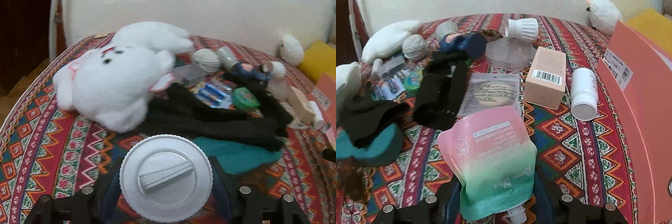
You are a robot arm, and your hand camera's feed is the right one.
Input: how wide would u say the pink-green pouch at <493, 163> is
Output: 0.060 m
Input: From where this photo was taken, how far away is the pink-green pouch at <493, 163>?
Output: 0.096 m
